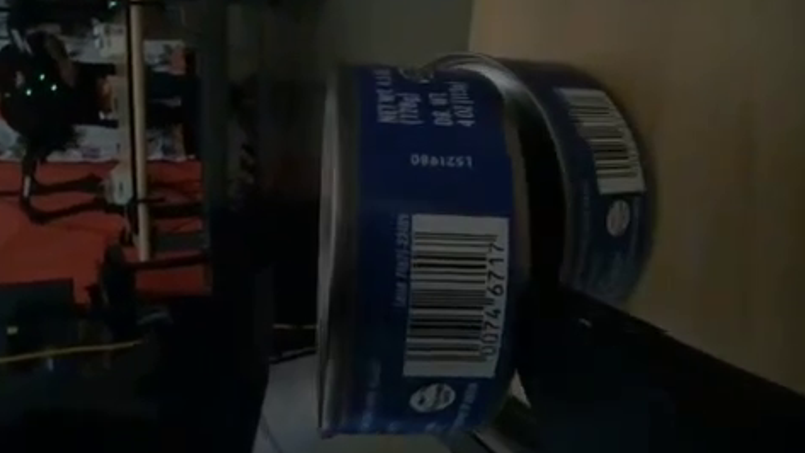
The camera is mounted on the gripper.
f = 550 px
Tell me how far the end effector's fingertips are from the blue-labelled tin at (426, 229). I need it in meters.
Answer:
0.021m
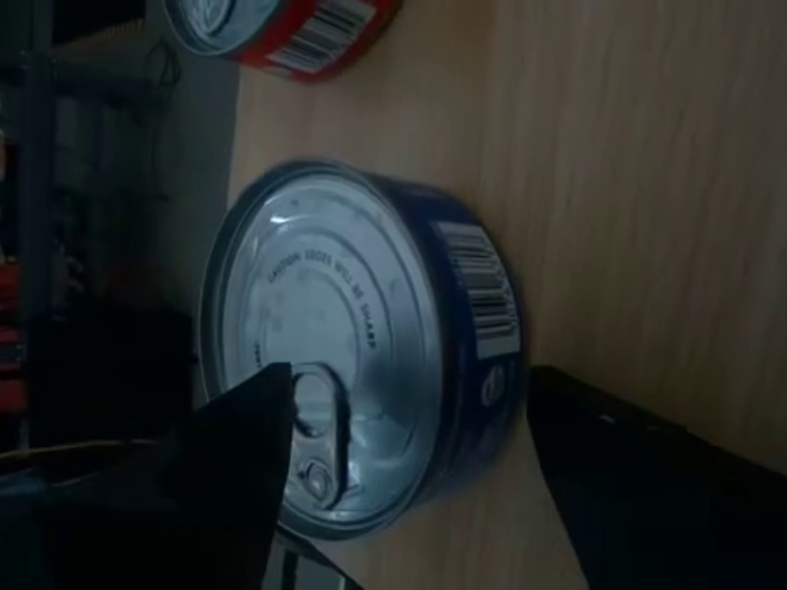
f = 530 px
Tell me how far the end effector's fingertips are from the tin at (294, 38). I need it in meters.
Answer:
0.096m
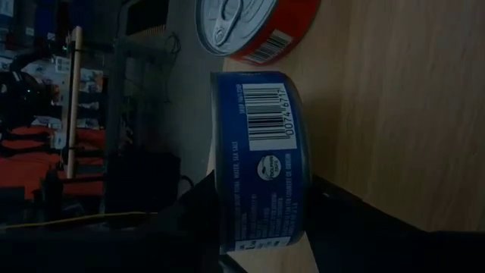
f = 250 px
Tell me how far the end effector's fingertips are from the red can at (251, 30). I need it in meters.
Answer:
0.083m
